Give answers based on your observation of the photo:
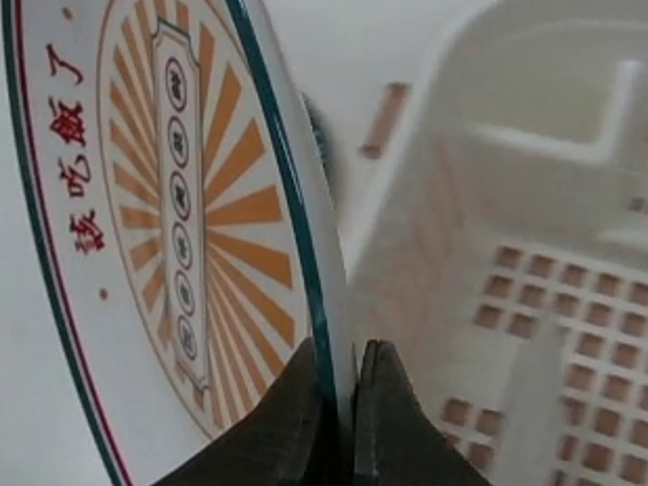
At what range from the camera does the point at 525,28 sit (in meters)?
0.450

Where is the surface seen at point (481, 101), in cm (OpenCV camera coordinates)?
(9.0, -8.0, 46.3)

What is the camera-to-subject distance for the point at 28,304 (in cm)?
60.4

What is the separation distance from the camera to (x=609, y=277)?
516mm

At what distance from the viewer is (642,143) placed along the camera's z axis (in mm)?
513

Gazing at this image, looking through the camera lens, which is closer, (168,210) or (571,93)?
(168,210)

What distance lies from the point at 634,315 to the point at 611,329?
0.059 ft

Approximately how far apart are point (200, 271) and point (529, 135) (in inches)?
11.85

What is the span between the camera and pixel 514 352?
50.7 centimetres

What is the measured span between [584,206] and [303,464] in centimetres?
42.9

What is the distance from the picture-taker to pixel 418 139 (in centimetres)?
41.7

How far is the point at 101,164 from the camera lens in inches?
9.64

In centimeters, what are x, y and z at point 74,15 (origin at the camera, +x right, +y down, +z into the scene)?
(-6.6, -6.1, 22.5)

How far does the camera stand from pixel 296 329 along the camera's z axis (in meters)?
0.163

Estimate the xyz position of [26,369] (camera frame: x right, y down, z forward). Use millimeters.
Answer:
(-205, 88, 583)

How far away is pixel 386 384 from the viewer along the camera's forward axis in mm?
116

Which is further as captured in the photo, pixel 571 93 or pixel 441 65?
pixel 571 93

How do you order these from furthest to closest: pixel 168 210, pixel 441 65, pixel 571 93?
pixel 571 93 → pixel 441 65 → pixel 168 210

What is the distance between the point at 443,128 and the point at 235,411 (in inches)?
10.85

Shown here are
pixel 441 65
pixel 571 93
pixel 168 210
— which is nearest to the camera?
pixel 168 210

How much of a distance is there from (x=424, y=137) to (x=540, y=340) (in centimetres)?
16.3

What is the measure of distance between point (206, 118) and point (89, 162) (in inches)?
3.11
